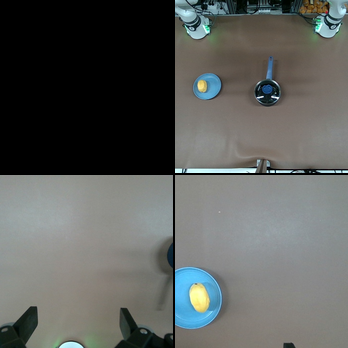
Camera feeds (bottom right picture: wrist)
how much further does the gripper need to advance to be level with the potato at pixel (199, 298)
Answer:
~39.2 centimeters.
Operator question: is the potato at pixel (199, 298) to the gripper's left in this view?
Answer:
Yep.
